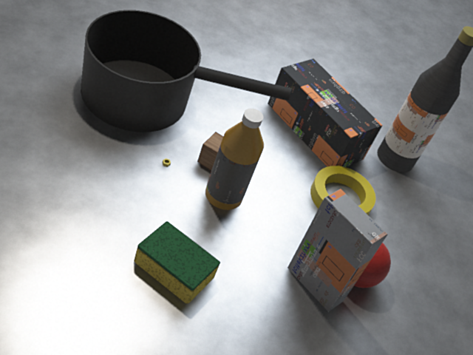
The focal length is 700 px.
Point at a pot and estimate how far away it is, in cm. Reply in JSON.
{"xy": [149, 60], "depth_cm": 133.6}
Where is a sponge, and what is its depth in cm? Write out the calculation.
Location: (177, 262)
Edge pixels: (146, 237), (206, 285)
Span in the image = √((206 - 146)² + (285 - 237)²) = 77 px
Real span ≈ 11.1 cm
Depth = focal length · real span / span in the image = 700 · 11.1 / 77 = 100.9 cm
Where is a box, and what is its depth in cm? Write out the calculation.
Location: (325, 115)
Edge pixels: (279, 73), (365, 155)
Span in the image = √((365 - 279)² + (155 - 73)²) = 119 px
Real span ≈ 22.2 cm
Depth = focal length · real span / span in the image = 700 · 22.2 / 119 = 130.6 cm
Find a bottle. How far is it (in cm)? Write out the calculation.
Location: (425, 108)
Edge pixels: (413, 86), (449, 110)
Span in the image = √((449 - 413)² + (110 - 86)²) = 43 px
Real span ≈ 7.4 cm
Depth = focal length · real span / span in the image = 700 · 7.4 / 43 = 120.5 cm
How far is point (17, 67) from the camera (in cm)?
124.8
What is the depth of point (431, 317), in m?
1.105
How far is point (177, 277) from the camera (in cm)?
98.2
